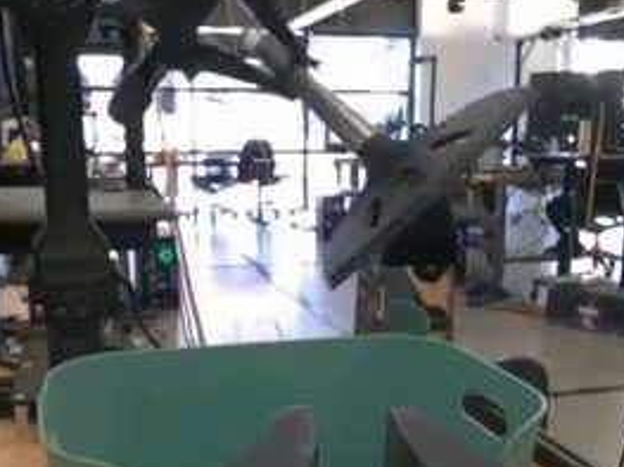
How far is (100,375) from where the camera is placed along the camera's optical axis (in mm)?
468

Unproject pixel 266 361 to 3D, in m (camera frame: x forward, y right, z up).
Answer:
(0.515, -0.031, -0.087)

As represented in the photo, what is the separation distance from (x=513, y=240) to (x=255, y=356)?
4767 millimetres

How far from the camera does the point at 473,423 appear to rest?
47.0 centimetres

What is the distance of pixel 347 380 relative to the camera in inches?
20.72

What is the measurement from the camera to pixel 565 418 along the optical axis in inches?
114.66

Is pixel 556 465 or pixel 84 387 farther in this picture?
pixel 556 465

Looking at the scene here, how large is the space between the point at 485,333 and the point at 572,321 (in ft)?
1.77

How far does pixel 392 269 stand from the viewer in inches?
22.97

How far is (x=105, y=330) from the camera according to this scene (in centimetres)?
73.0

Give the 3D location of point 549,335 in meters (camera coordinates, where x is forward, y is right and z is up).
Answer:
(4.115, 1.263, -0.548)

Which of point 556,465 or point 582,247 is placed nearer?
point 556,465

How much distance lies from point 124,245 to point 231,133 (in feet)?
13.86

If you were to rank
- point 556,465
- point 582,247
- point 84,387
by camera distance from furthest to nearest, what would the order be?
point 582,247
point 556,465
point 84,387

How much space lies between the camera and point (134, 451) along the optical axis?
0.48 metres

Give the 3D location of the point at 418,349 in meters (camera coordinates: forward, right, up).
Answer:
(0.526, 0.073, -0.080)

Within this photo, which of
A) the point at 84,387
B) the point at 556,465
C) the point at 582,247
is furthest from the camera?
the point at 582,247

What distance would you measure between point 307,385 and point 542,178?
14.881 ft

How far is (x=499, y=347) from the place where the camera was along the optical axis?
12.834 ft

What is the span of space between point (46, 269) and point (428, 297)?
0.34m

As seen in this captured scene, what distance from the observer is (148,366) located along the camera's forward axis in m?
0.48
